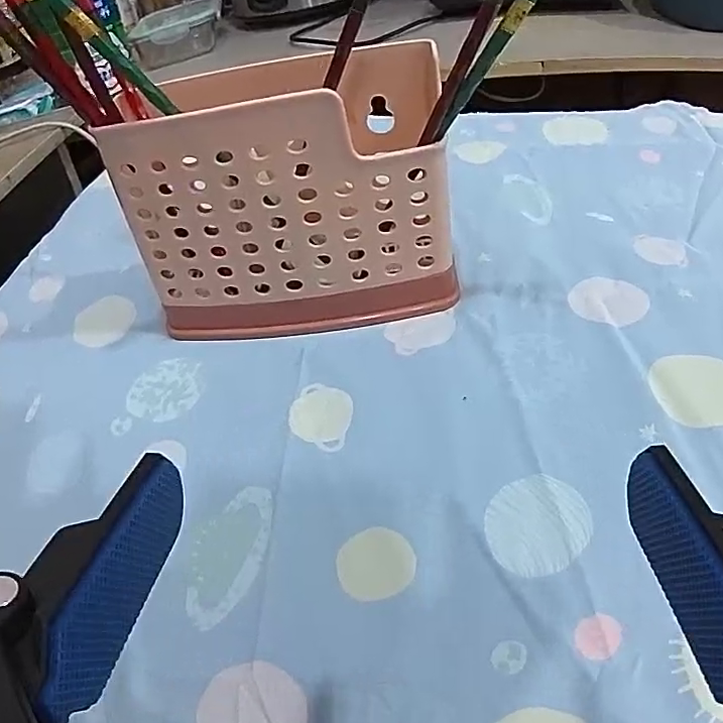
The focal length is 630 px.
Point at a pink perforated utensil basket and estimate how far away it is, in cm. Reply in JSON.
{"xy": [277, 210], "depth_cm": 31.8}
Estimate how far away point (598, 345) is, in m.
0.33
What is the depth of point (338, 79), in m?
0.28
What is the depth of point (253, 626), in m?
0.23
